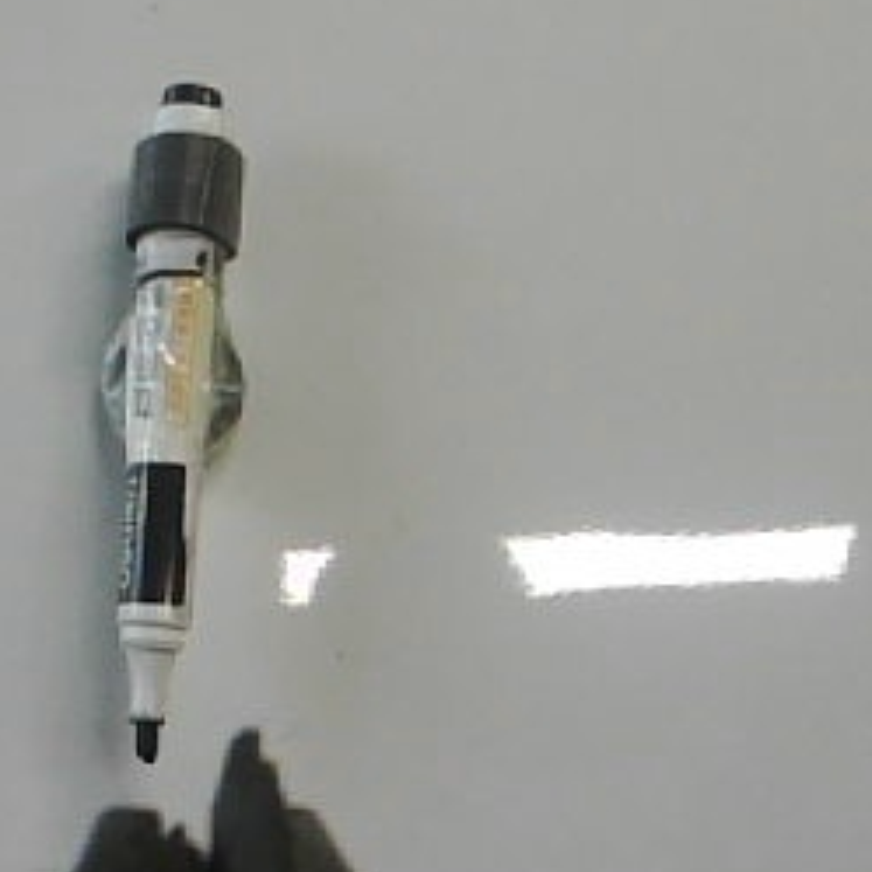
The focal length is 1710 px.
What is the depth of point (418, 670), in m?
0.36
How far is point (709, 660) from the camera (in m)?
0.36
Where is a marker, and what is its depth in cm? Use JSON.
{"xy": [187, 194], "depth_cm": 34.3}
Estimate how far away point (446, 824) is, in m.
0.36
